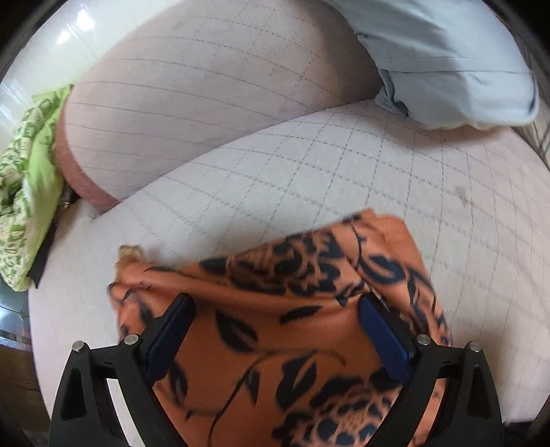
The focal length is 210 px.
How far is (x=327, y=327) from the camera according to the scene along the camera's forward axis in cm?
9.9

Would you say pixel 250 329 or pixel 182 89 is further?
pixel 182 89

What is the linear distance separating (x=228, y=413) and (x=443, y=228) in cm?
20.3

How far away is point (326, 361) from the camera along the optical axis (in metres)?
0.091

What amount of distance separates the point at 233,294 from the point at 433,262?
0.147 meters

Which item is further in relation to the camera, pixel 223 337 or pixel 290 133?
pixel 290 133

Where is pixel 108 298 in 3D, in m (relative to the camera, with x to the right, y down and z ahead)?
(-0.200, 0.077, 0.191)

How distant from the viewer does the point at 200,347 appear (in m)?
0.102

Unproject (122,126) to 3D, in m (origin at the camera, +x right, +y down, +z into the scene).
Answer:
(-0.188, -0.136, 0.188)

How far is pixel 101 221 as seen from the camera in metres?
0.264

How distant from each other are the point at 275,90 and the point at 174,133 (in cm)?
13.0

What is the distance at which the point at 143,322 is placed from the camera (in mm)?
110

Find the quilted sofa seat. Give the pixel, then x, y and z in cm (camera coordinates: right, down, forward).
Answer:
(309, 179), at (3.4, -5.1, 18.7)

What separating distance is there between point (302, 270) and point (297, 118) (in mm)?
208

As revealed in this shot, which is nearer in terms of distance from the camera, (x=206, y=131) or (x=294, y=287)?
(x=294, y=287)

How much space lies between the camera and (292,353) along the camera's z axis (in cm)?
9.7

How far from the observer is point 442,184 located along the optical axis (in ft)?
0.474

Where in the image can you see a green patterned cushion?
[24, 193]

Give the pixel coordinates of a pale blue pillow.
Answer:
(457, 62)

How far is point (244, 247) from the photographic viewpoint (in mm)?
173

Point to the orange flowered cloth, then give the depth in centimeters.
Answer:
(275,330), 10.4 centimeters
